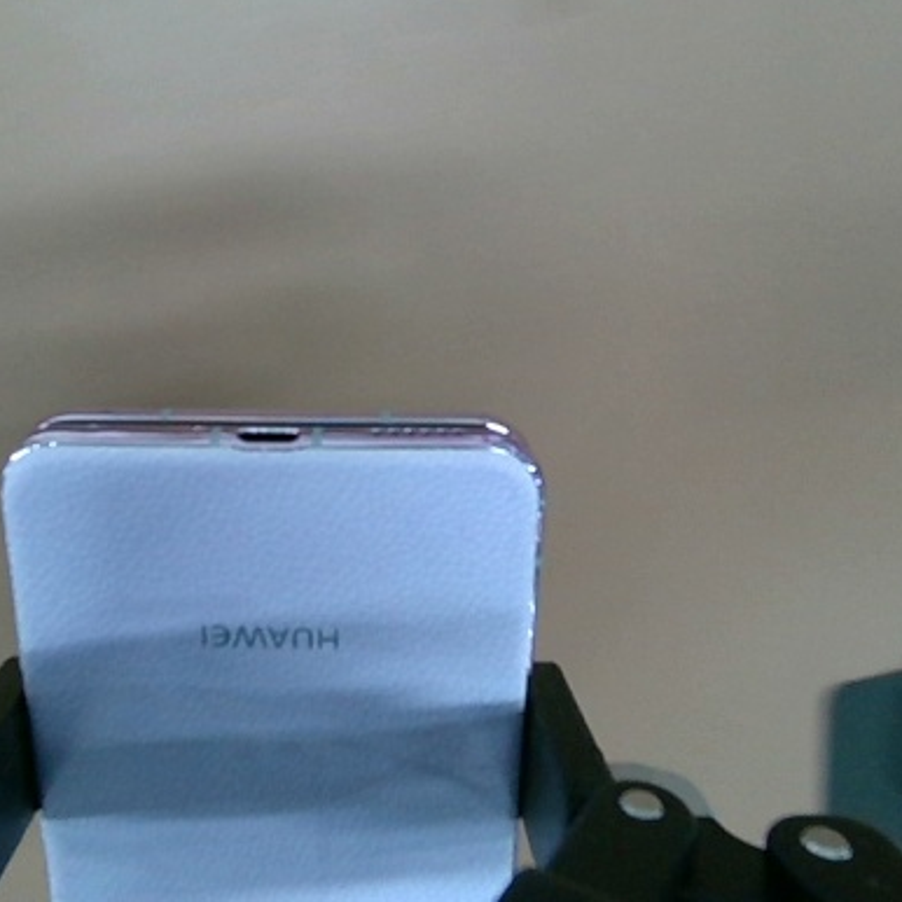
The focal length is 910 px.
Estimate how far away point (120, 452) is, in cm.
12.2
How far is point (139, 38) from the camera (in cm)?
34.6
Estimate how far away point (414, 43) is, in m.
0.361
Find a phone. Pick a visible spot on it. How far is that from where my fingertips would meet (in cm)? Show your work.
Where the fingertips would meet: pixel (282, 693), depth ~ 16.4 cm
Phone: pixel (276, 608), depth ~ 12.8 cm
Ahead = object depth - fingertip depth = 12.8 - 16.4 = -3.6 cm
Right of the fingertips ~ 0.2 cm
Down from the fingertips ~ -2.6 cm
Total distance = sqrt(ahead**2 + right**2 + down**2) = sqrt((-3.6)**2 + 0.2**2 + (-2.6)**2) = 4.4 cm
